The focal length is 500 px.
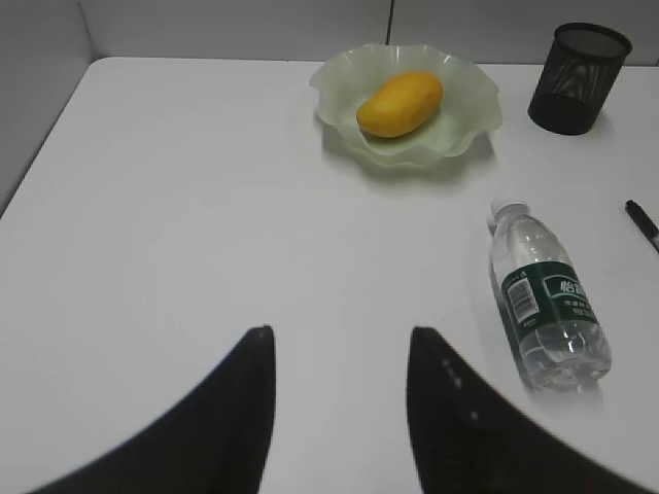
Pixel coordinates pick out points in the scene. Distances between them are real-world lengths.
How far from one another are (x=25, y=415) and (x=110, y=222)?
0.184 m

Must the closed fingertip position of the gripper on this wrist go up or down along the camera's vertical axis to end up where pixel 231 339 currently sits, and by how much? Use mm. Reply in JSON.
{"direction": "down", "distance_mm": 53}

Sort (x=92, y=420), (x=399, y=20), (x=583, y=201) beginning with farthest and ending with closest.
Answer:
(x=399, y=20)
(x=583, y=201)
(x=92, y=420)

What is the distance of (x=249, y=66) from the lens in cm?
68.5

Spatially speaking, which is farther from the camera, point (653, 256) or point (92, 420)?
point (653, 256)

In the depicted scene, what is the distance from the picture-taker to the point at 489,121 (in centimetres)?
54.0

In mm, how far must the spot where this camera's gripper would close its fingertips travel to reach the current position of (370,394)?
263

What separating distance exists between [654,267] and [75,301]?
19.82 inches

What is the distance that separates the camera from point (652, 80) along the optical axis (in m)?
0.704

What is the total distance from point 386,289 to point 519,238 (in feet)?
0.387

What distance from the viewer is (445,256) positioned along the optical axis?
18.24 inches

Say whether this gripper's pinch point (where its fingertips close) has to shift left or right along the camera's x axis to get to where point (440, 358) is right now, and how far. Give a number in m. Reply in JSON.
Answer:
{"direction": "right", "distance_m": 0.019}

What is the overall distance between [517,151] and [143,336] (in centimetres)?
43.8

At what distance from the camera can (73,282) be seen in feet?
1.391

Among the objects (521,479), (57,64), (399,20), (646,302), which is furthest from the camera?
(399,20)

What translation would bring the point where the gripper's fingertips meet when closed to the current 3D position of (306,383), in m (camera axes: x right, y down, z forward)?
(-0.019, 0.081, 0.250)

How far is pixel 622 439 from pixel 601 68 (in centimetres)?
38.3

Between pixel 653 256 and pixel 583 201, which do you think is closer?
pixel 653 256

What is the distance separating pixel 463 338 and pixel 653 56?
1.928 ft

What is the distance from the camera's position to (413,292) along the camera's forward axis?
0.433m

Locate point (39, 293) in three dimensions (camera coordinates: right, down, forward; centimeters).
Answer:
(-23.5, 5.2, 41.5)

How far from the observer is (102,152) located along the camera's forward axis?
54.4 centimetres

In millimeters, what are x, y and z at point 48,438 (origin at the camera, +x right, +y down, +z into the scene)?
(-184, 137, 335)

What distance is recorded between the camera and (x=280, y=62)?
2.289 ft

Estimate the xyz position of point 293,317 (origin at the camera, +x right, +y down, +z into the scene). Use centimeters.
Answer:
(-2.9, 7.1, 41.0)

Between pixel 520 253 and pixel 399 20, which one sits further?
pixel 399 20

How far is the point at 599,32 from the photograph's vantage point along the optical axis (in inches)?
23.38
